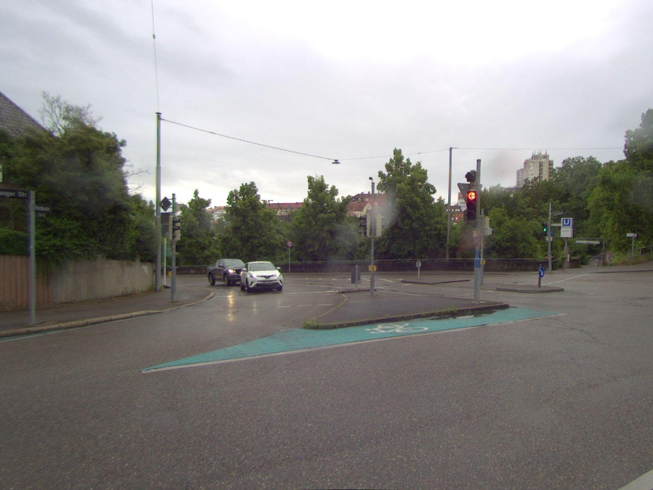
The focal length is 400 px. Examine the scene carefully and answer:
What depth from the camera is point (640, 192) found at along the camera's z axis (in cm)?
2899

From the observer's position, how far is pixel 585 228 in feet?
212

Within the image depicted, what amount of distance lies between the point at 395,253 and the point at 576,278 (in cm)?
1733

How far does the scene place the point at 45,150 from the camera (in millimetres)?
12636

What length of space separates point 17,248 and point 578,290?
18387 mm

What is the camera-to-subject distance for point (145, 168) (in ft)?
58.8

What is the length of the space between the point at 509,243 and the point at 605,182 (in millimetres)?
12228

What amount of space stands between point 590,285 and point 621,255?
15980 mm

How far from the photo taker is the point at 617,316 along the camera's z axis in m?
8.72

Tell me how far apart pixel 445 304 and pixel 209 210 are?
44.9 metres

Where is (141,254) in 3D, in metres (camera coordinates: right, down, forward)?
(-8.81, 0.43, 19.84)

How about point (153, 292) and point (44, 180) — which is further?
point (153, 292)

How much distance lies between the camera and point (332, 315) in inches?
354

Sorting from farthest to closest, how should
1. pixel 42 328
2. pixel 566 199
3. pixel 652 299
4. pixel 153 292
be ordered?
pixel 566 199
pixel 153 292
pixel 652 299
pixel 42 328

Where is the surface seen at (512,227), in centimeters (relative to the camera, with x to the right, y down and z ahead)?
(1379, -126, 2893)

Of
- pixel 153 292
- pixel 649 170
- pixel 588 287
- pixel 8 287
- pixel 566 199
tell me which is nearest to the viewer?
pixel 8 287

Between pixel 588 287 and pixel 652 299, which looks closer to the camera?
pixel 652 299

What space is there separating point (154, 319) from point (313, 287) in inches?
398

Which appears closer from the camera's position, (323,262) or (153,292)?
(153,292)

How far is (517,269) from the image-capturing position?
2549cm

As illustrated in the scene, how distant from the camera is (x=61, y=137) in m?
13.4

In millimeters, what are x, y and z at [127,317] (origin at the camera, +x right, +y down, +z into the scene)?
(-5163, 1816, 10816)

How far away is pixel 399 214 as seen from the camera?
33395mm
